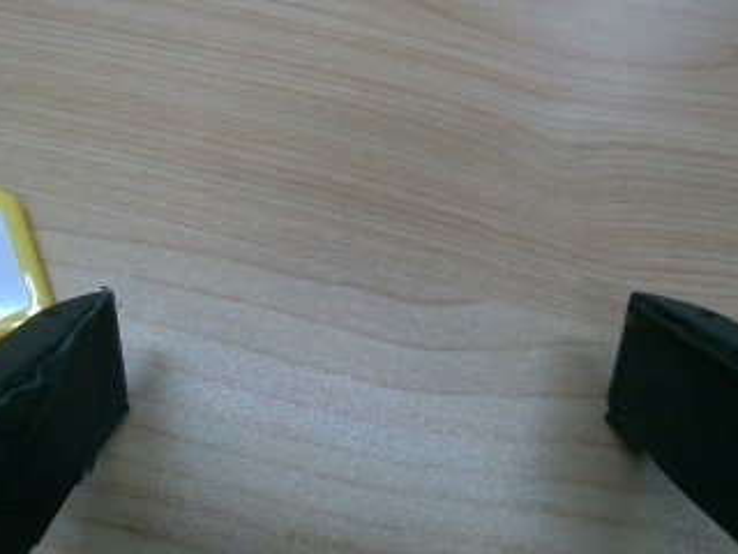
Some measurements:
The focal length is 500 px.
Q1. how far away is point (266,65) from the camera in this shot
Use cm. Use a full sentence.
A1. Measured from the camera, point (266,65) is 13.6 cm away.

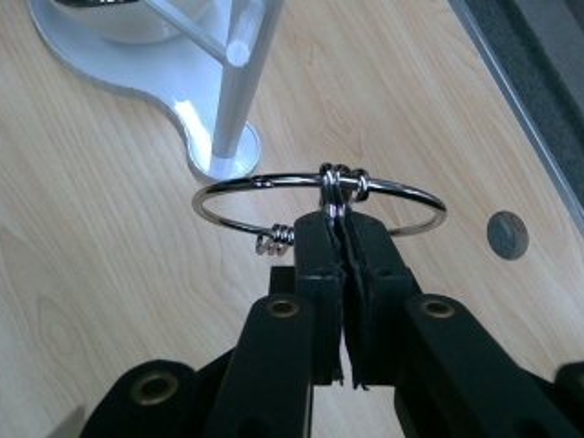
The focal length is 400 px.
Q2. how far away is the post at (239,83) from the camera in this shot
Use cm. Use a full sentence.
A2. Measured from the camera, the post at (239,83) is 20.9 cm away.

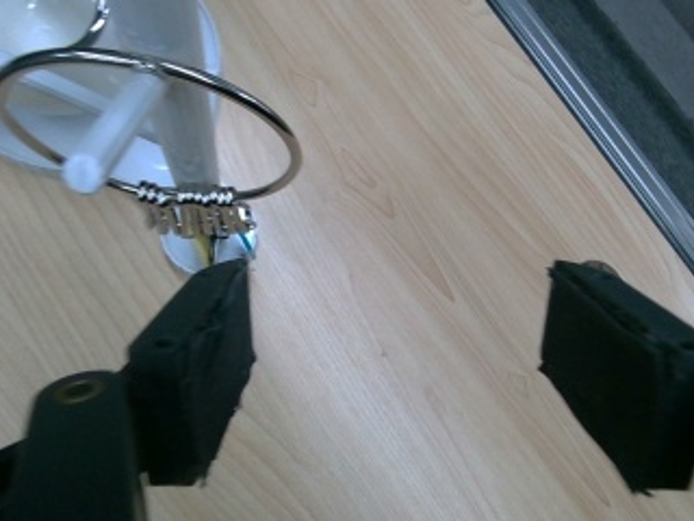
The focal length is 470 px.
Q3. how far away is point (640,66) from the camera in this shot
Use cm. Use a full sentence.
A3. Measured from the camera, point (640,66) is 123.5 cm away.

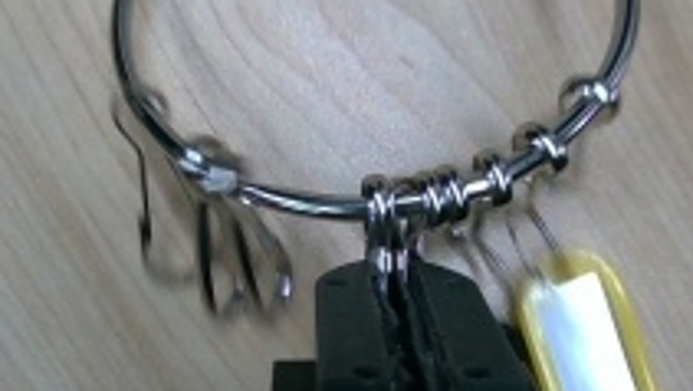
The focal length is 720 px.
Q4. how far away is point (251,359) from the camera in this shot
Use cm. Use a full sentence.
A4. Measured from the camera, point (251,359) is 13.7 cm away.

